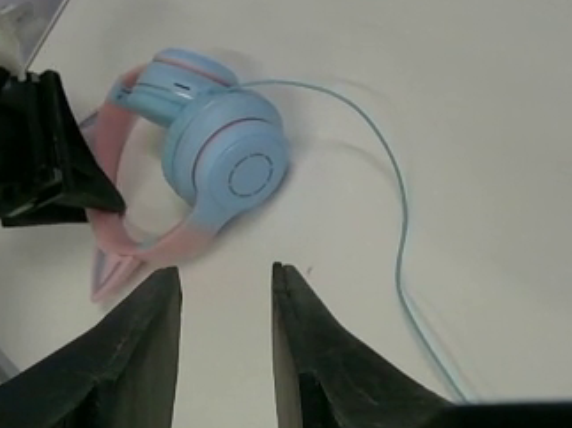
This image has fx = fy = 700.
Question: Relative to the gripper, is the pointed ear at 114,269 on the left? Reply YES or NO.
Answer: YES

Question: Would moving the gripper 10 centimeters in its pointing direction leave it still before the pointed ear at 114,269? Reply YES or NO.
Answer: YES

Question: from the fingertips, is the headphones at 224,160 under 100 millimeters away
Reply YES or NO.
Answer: NO

